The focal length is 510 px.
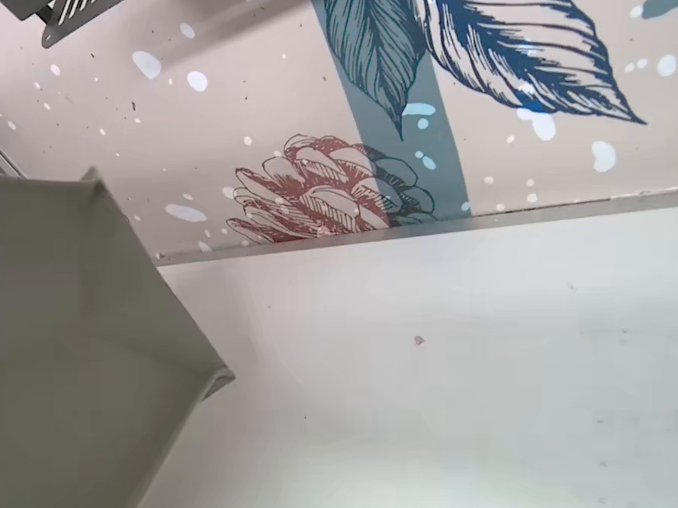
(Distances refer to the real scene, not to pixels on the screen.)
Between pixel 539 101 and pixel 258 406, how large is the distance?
0.354 meters

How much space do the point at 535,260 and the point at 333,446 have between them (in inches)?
9.11

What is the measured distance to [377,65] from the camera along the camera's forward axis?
518 mm

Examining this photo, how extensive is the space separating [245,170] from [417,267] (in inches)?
9.34

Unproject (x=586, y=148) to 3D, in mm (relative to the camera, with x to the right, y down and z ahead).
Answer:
(205, -80, 526)

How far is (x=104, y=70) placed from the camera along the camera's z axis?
0.585 meters

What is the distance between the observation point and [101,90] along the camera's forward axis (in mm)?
604

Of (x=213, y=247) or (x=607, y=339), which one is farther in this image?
(x=213, y=247)

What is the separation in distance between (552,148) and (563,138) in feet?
0.037

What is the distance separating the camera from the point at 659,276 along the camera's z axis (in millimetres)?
451

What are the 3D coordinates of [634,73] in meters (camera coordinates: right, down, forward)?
(0.217, -0.124, 0.482)

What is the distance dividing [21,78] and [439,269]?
551 millimetres

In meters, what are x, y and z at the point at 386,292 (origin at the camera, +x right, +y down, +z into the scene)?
(0.042, 0.038, 0.538)

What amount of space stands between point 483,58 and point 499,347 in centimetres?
22.8

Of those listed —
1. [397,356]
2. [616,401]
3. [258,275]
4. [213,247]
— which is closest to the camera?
[616,401]

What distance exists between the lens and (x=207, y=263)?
27.14 inches

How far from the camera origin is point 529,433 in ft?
1.297

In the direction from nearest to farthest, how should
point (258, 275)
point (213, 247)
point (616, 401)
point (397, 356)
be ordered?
1. point (616, 401)
2. point (397, 356)
3. point (258, 275)
4. point (213, 247)

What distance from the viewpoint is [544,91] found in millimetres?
503

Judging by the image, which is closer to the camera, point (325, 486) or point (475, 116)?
point (325, 486)

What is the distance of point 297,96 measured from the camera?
557 mm

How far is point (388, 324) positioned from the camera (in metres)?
0.508

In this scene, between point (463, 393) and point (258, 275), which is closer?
point (463, 393)
